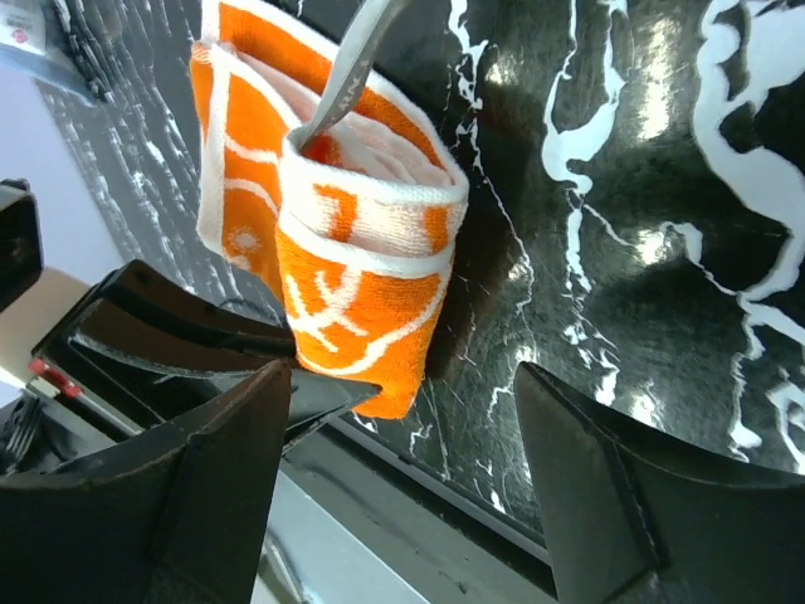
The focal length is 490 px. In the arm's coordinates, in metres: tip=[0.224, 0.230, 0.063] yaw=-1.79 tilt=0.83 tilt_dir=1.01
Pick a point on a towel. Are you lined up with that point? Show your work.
Towel: at (345, 225)
Going straight down, the gripper lands at: (505, 302)
Offset right in the image ≈ -0.027 m
Offset up in the image ≈ 0.038 m
Image right, in the arm's axes = (cos(yaw), sin(yaw)) = (cos(-1.79), sin(-1.79)) = (-0.217, -0.976)
Image up, in the arm's axes = (-sin(yaw), cos(yaw)) = (0.976, -0.217)
Move = offset right * image right + offset up * image up = -0.027 * (-0.217, -0.976) + 0.038 * (0.976, -0.217) = (0.043, 0.018) m
Goal = tip + move = (0.224, 0.230) + (0.043, 0.018) = (0.267, 0.248) m
Distance to move = sqrt(0.043^2 + 0.018^2) = 0.047 m
Lined up (within 0.02 m)? 0.047 >= 0.02, so no
